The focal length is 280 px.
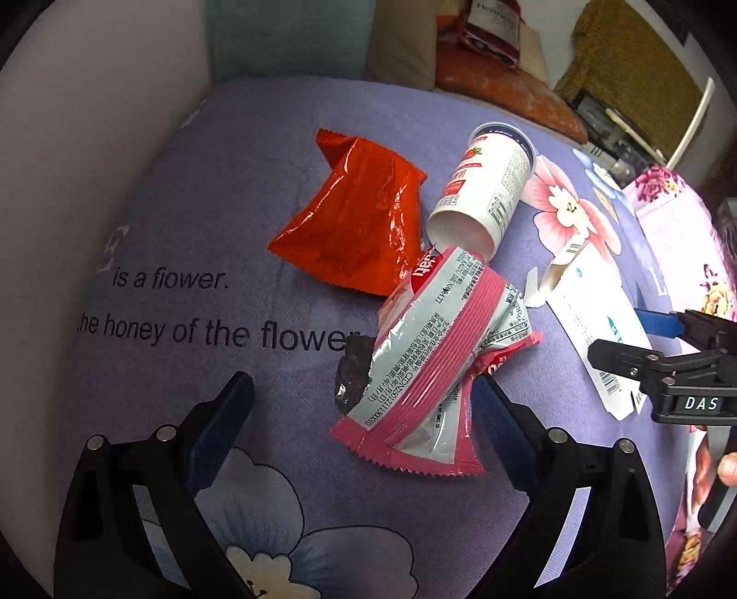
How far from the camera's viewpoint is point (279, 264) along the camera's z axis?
0.491 feet

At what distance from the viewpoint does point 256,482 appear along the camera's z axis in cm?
10.2

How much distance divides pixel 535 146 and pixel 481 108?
0.08 m

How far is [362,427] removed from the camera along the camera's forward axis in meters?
0.10

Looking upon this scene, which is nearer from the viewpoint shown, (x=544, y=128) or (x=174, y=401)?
(x=174, y=401)

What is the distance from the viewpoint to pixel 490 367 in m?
0.12

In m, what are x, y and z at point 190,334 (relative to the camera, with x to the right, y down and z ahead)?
(-0.088, 0.018, 0.127)

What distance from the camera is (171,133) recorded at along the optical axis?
19.5 cm

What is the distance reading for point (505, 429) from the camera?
0.08 meters

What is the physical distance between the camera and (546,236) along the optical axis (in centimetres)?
19.0

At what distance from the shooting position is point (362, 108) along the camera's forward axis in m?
0.23

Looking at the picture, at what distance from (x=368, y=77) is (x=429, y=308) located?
799mm

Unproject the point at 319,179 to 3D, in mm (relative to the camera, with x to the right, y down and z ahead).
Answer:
(-28, -83, 180)

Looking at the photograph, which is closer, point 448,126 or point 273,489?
point 273,489

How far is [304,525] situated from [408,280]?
0.406 feet

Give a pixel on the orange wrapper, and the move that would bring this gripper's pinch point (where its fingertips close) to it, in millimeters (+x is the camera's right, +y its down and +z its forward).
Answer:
[355,217], offset (-2, -74, 2)

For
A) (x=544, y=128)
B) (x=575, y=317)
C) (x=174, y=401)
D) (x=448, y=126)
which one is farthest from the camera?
(x=544, y=128)

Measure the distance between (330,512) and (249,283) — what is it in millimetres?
121
